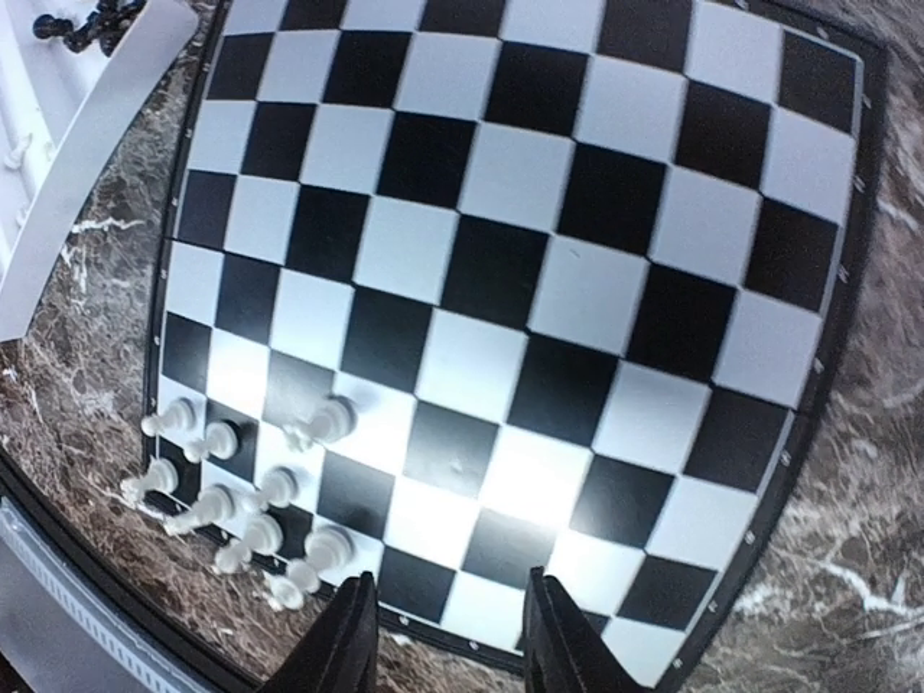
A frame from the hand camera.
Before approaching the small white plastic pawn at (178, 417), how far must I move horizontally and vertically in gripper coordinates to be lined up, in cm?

The in-plane displacement from the gripper axis to the small white plastic pawn at (178, 417) amounts to 12.2 centimetres to the left and 2.7 centimetres down.

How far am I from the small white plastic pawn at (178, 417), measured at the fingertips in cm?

The small white plastic pawn at (178, 417) is located 16.2 centimetres from the end effector's fingertips.

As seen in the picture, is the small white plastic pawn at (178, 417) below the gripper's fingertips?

No.

